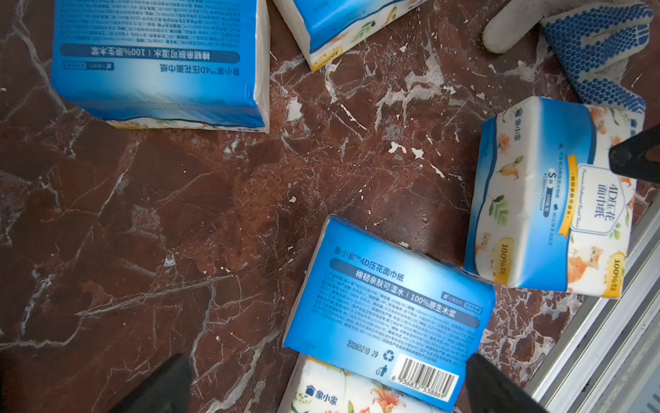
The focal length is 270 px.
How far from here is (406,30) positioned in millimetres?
266

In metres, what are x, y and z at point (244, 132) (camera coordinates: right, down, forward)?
(-0.079, -0.064, 0.254)

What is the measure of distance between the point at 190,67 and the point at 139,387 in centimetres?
17.5

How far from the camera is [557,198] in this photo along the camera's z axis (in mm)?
192

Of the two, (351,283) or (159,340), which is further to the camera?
(159,340)

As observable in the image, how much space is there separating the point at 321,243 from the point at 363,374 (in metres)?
0.089

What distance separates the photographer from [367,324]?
0.182 m

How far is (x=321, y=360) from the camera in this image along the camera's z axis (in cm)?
18.4

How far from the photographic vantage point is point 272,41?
259 mm

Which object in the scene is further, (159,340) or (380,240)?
(159,340)

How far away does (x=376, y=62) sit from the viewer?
264 mm

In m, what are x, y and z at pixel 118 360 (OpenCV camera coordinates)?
(-0.191, 0.130, 0.242)

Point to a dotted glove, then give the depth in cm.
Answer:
(599, 45), 25.2 cm

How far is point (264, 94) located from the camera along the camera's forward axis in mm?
214

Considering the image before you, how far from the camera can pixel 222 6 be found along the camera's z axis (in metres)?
0.184

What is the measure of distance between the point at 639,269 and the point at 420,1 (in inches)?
13.04

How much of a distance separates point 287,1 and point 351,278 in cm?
19.2

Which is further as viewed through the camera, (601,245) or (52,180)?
(52,180)
